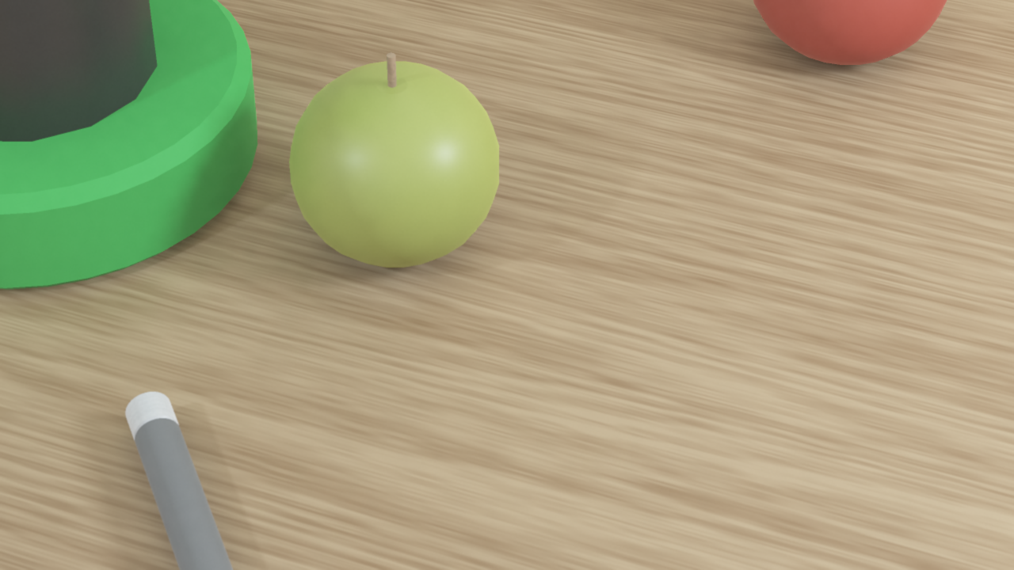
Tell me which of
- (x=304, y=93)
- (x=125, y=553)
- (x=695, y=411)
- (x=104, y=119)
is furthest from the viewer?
(x=304, y=93)

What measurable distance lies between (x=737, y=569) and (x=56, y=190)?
0.218m

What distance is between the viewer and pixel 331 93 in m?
0.592

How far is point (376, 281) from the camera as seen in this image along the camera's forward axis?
610 mm

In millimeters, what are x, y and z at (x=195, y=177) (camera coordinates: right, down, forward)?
(-91, -31, 610)

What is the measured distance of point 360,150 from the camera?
0.578 m

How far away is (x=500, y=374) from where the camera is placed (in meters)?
0.581

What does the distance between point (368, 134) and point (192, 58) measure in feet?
0.279

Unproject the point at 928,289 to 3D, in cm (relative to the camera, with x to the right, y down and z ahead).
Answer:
(12.3, 0.1, 60.9)

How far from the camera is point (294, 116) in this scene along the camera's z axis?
2.203ft

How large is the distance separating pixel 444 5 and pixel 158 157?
15.7 centimetres

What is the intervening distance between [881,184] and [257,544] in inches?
9.21

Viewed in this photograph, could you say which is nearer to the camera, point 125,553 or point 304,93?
point 125,553

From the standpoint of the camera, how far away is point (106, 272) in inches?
23.89

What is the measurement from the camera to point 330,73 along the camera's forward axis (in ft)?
2.264

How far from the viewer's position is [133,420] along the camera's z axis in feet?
1.813

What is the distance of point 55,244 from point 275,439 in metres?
0.091

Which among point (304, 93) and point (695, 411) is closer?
point (695, 411)

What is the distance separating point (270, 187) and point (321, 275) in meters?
0.046

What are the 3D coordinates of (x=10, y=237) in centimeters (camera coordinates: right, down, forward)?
(-14.0, -1.4, 58.9)

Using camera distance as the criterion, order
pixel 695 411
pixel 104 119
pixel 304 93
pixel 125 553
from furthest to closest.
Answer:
pixel 304 93, pixel 104 119, pixel 695 411, pixel 125 553

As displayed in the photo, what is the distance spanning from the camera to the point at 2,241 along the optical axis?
59.0 centimetres
